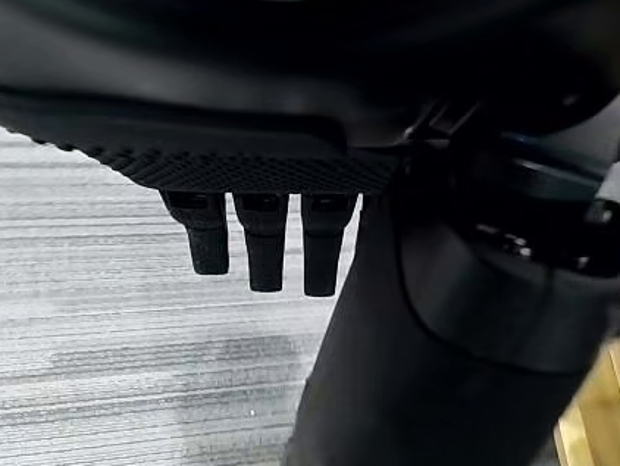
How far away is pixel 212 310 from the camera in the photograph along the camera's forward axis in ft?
1.817

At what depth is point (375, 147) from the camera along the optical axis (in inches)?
2.63

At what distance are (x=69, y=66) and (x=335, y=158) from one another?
3.8cm

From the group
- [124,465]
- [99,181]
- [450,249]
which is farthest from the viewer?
[99,181]

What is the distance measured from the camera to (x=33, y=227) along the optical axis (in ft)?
1.843

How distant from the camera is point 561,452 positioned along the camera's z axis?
0.472 m

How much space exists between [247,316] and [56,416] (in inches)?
9.61

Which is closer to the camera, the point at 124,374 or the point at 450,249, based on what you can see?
the point at 450,249

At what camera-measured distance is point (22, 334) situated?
0.517 metres

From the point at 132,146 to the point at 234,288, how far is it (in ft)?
1.666

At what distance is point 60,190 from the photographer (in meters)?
0.583

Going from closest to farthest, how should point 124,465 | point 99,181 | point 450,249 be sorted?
point 450,249, point 124,465, point 99,181

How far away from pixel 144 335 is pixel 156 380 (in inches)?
2.19

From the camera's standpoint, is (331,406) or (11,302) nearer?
(331,406)

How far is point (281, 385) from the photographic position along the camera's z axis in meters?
0.531

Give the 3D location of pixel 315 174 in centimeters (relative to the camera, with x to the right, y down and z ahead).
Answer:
(0.1, -1.0, 8.0)

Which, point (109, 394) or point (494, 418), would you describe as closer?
point (494, 418)

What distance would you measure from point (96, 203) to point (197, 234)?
1.630ft

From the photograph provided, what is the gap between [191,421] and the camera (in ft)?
1.660

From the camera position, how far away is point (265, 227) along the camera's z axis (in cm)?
15.8

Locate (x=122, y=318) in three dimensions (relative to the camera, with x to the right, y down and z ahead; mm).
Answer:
(-230, 105, 538)

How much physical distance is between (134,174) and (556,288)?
7.4cm

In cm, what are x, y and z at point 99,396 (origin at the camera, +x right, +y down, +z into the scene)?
(-24.7, 19.1, 50.4)
